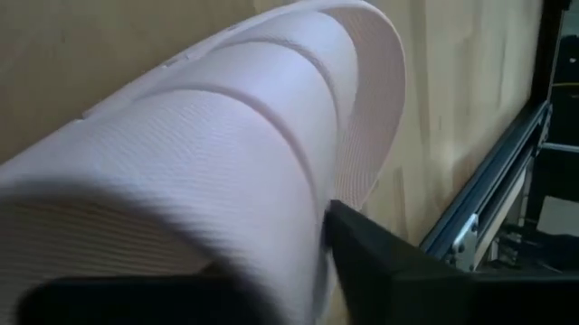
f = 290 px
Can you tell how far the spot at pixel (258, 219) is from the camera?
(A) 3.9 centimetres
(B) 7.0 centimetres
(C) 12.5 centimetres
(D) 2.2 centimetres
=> B
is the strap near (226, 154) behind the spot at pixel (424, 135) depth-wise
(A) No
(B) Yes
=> A
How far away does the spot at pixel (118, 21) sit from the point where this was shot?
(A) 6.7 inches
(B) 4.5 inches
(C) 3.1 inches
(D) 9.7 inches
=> C
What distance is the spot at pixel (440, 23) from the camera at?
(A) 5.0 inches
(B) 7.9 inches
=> B
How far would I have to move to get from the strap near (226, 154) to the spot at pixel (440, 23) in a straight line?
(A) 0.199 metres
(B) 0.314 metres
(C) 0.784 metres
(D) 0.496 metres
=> A
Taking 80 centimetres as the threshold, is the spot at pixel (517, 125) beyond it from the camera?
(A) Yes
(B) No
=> B
